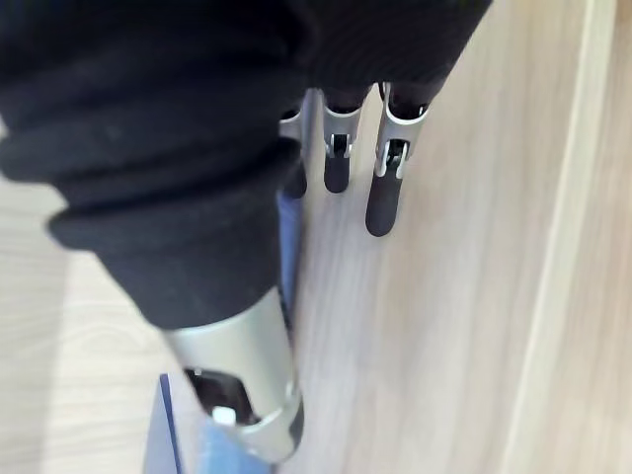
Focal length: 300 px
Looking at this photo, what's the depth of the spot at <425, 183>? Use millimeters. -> 123 millimeters
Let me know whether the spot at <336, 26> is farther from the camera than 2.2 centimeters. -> Yes
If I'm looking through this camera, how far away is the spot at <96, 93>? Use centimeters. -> 3.8 centimeters
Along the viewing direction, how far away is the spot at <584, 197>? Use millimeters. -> 95 millimeters
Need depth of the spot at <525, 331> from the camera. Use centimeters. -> 8.8 centimeters
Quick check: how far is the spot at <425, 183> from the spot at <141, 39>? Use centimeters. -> 11.0 centimeters
